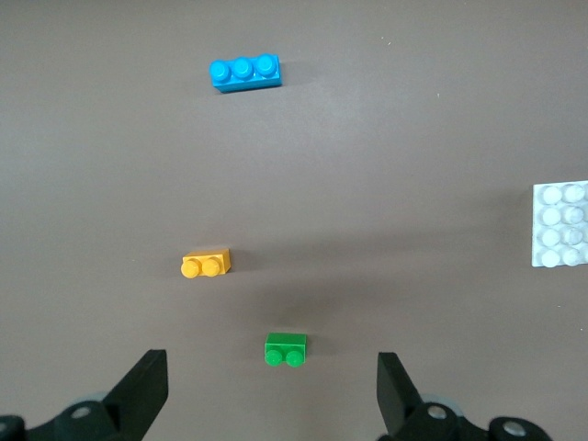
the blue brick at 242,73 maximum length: 94 millimetres
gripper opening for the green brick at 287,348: 62 millimetres
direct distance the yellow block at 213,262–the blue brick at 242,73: 266 millimetres
